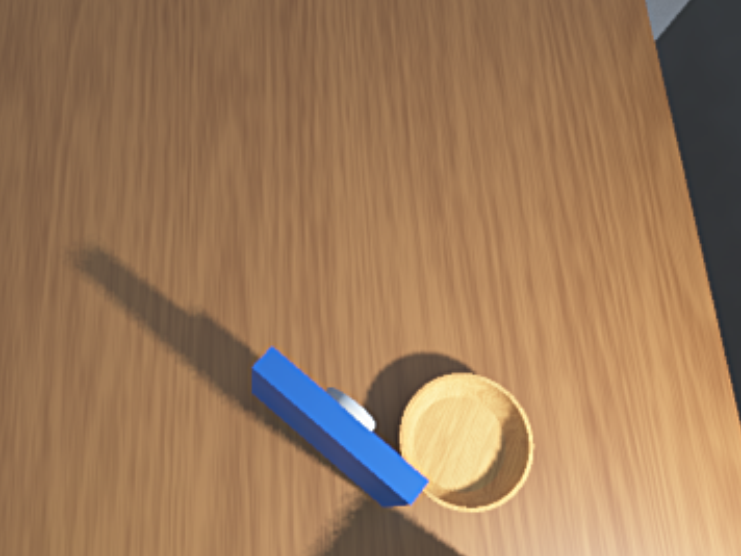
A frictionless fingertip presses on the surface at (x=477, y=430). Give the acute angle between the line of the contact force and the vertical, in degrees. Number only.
0
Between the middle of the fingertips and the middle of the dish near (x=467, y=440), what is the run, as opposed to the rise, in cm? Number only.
16.8
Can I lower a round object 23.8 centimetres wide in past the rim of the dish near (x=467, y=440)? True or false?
False.
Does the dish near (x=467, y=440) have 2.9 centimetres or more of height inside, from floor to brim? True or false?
False.
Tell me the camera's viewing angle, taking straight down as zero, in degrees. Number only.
23
